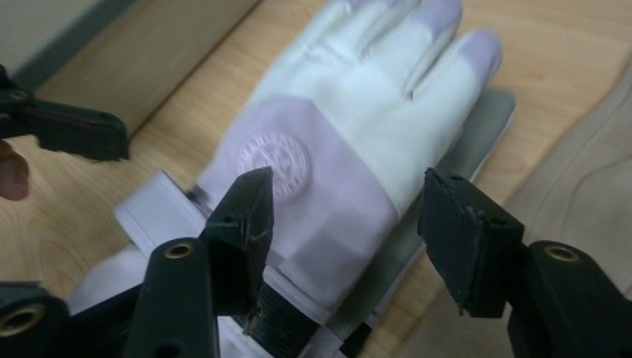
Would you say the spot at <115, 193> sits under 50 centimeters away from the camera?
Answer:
Yes.
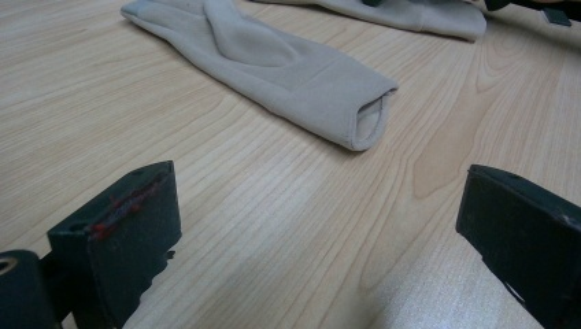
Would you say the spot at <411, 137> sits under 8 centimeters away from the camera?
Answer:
No.
